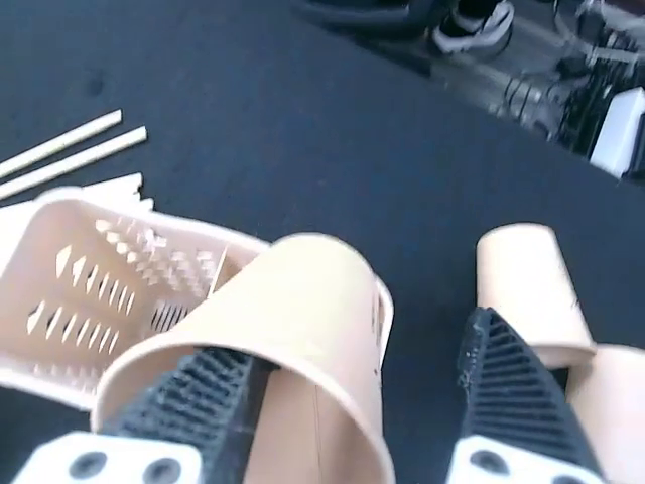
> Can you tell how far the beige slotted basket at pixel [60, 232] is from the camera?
Approximately 20.4 cm.
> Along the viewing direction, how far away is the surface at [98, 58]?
Roughly 39.3 cm from the viewpoint.
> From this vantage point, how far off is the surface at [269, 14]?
It's about 42.1 cm away.
